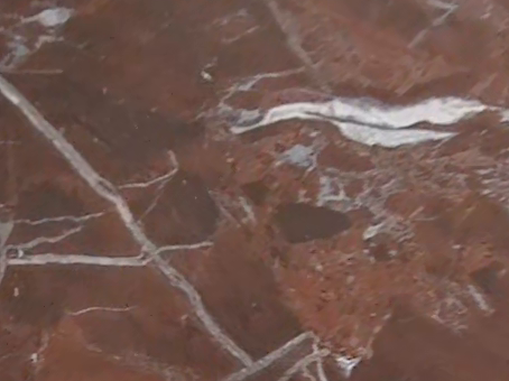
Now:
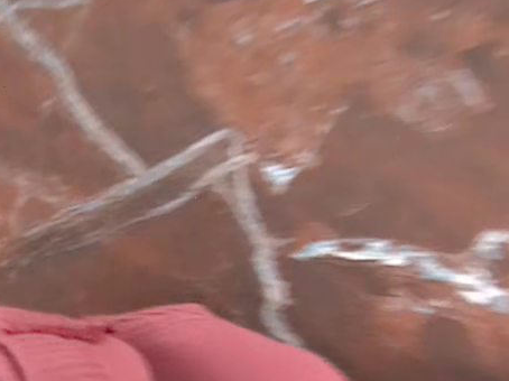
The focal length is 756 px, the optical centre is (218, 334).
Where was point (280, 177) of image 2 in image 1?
[347, 365]
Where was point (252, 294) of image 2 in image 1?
out of view
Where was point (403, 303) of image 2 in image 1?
out of view
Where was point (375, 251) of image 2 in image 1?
out of view
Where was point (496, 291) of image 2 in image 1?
out of view
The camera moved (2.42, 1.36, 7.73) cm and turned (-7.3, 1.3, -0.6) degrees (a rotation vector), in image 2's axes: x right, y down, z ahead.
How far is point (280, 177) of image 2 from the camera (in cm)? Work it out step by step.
Same point in image 1: (347, 365)
Lens distortion: small, but non-square pixels can throw off triangulation
Depth by eye ≈ 19.0 cm
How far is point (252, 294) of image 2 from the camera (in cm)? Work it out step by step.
Same point in image 1: out of view, so can't triangulate
Depth by eye ≈ 18.5 cm
